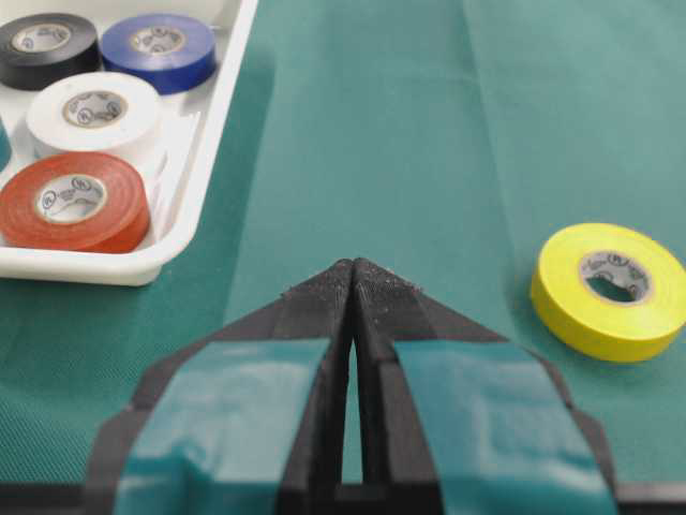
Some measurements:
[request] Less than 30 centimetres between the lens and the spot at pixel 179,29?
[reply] no
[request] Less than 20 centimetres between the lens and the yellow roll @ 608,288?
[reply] no
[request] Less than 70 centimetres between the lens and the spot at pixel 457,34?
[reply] yes
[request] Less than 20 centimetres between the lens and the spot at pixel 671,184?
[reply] no
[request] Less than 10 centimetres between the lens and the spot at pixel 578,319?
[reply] no
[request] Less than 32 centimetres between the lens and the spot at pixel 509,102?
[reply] no
